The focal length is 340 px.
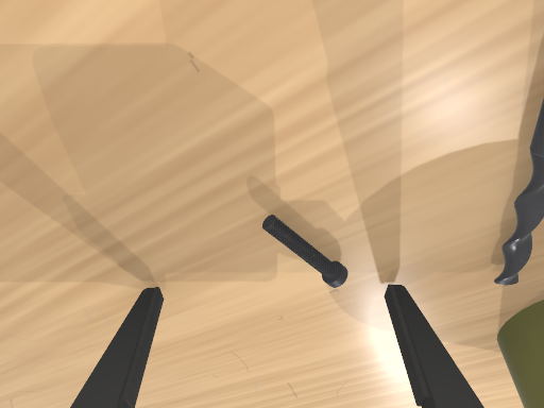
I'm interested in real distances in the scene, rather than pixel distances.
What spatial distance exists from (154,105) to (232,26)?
0.080ft

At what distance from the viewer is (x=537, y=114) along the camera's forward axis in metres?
0.076

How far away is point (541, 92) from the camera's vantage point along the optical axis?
73mm

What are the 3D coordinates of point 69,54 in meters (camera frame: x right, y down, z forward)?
(-0.041, -0.030, 0.068)

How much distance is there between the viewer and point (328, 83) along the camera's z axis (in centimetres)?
7.2

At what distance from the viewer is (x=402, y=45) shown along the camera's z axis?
0.219 feet

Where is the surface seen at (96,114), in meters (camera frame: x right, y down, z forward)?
(-0.040, -0.020, 0.076)

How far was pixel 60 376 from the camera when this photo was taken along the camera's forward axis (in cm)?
16.4

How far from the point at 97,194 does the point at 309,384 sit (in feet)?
0.450

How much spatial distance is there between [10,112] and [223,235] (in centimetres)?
5.9

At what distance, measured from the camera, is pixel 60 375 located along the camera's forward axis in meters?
0.163

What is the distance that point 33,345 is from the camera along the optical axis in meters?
0.144

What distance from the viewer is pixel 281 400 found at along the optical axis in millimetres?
181
